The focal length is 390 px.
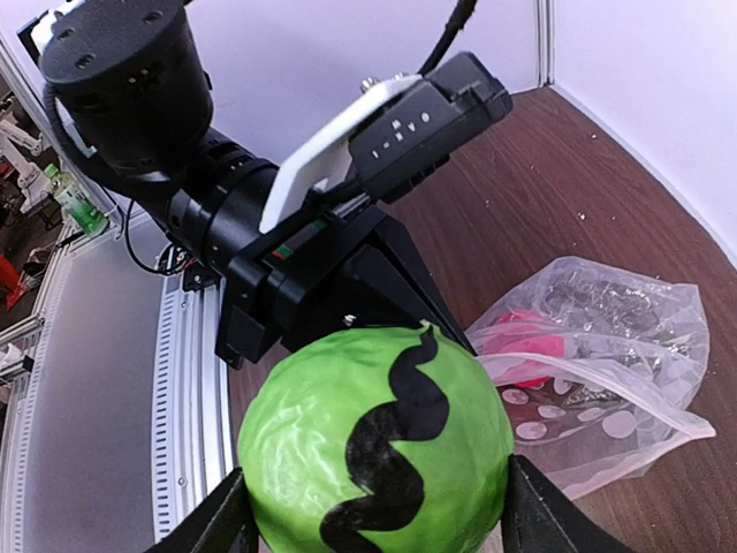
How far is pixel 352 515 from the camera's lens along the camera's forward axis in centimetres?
6.9

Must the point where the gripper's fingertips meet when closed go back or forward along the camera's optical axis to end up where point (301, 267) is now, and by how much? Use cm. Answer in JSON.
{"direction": "forward", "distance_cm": 3.8}

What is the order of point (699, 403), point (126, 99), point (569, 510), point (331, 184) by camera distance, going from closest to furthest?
point (569, 510)
point (126, 99)
point (331, 184)
point (699, 403)

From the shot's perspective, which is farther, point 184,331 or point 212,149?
point 184,331

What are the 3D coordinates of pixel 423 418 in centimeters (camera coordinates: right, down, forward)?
(1.0, 3.0, 7.7)

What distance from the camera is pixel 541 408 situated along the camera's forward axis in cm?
33.6

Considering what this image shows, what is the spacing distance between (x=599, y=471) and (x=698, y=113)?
49.3cm

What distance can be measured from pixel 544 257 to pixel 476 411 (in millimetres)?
434

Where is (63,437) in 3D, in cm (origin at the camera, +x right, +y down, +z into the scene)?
(-50.4, 26.5, 45.6)

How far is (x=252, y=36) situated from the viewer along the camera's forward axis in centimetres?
57.0

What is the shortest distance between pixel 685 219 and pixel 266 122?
2.458 ft

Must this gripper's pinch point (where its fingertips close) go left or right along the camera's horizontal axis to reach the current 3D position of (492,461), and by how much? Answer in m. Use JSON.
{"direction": "right", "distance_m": 0.026}

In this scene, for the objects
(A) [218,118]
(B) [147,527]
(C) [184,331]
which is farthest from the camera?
(A) [218,118]

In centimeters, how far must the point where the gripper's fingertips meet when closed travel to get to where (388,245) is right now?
9.4

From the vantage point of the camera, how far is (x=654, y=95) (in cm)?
46.1

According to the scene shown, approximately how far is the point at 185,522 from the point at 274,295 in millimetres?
78

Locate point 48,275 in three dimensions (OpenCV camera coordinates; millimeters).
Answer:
(-811, 4, 739)

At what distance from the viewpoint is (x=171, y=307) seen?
1.856 feet

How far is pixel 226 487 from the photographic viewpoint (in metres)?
0.076

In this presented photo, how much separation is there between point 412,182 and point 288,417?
0.271 feet

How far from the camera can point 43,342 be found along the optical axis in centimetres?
60.2

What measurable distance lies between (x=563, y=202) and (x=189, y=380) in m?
0.580

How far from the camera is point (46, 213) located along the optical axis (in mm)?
2685

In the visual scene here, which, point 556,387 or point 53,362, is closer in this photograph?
point 556,387

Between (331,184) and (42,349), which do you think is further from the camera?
(42,349)

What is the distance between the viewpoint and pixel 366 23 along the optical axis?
1.982ft

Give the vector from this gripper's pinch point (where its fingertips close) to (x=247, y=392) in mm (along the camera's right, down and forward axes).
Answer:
(-158, 90, 357)
